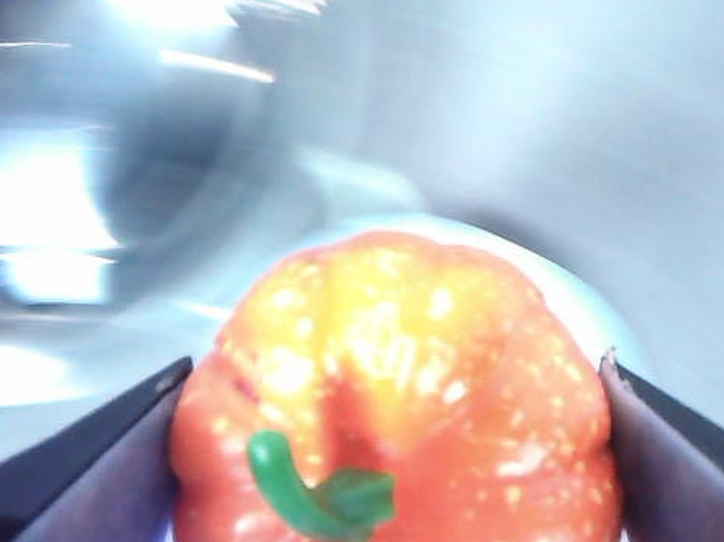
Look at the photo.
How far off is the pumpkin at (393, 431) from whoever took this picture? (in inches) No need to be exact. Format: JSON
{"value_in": 4}
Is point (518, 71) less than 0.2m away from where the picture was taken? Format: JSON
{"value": false}
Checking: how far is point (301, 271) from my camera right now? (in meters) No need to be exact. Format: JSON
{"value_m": 0.11}
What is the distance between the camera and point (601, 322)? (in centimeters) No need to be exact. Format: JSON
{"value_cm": 35}
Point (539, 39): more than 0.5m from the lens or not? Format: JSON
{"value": false}
